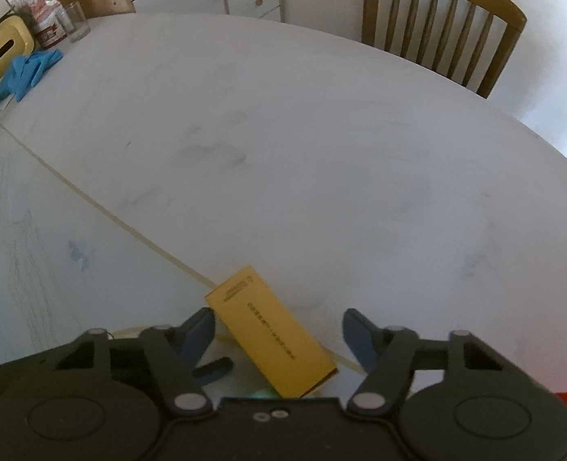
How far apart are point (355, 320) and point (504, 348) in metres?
0.136

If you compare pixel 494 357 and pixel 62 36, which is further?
pixel 62 36

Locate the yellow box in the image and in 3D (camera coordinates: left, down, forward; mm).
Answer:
(273, 342), at (5, 55, 142)

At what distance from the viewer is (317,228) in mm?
205

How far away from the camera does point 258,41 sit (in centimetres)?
31.2

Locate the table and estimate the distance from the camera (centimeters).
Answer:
(287, 149), 23.5 centimeters

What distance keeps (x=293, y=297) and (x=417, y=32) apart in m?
0.923

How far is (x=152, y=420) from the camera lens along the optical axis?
0.046m

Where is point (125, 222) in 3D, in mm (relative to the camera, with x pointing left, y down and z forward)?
(124, -7, 215)

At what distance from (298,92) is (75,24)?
52.8cm

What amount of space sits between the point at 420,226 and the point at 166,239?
0.598 ft

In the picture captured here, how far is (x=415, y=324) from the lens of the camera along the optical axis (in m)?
0.173

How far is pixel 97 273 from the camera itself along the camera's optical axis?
198mm

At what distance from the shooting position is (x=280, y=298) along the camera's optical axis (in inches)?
7.28

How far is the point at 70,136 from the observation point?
0.270 m

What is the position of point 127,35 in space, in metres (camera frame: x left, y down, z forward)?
(0.252, -0.323, 0.370)

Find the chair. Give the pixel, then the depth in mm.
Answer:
(446, 23), 631 mm

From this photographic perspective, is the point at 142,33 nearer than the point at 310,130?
No

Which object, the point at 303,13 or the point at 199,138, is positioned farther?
the point at 303,13

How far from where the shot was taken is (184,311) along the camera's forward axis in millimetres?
184
